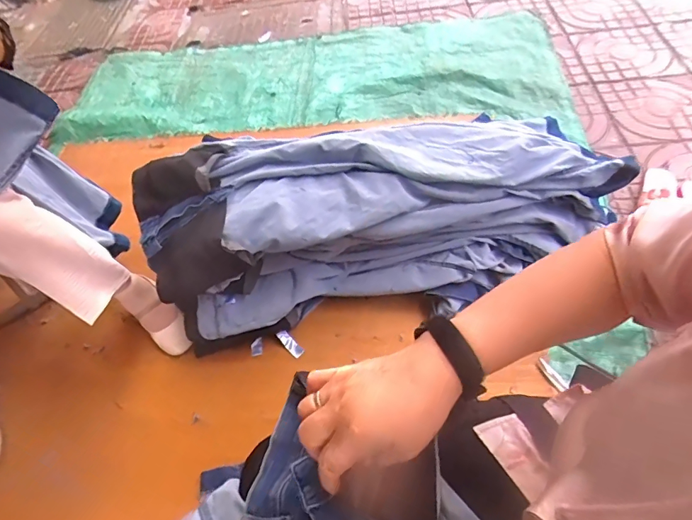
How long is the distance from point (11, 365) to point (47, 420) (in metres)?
0.196

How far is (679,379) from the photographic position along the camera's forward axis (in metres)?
0.215

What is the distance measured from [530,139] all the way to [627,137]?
54.6 centimetres

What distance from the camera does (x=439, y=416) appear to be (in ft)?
1.062

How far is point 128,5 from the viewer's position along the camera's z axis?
1876 mm

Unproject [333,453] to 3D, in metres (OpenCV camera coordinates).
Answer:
(-0.009, 0.149, 0.324)

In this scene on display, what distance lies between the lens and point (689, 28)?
133.2cm

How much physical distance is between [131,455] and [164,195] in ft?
1.849

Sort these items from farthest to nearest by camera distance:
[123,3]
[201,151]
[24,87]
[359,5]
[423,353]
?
1. [123,3]
2. [359,5]
3. [201,151]
4. [24,87]
5. [423,353]

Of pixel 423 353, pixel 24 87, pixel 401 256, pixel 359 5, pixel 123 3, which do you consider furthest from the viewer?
pixel 123 3

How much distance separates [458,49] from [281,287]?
3.465 ft

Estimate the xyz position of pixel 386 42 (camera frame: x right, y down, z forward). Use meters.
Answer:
(0.146, -0.782, 1.511)

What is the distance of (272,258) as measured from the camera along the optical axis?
92.1 cm

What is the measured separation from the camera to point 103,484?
88.5 centimetres

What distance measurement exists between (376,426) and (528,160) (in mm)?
695

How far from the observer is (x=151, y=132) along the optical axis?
146.7 centimetres

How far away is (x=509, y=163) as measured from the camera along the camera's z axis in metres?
0.823

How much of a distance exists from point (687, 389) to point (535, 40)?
1.514 meters

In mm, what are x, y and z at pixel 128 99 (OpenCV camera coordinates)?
(-794, -586, 1541)

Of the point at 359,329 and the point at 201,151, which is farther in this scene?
the point at 359,329

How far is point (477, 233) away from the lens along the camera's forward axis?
2.965 ft

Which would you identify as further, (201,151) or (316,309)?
(316,309)

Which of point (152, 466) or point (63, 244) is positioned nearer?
point (63, 244)
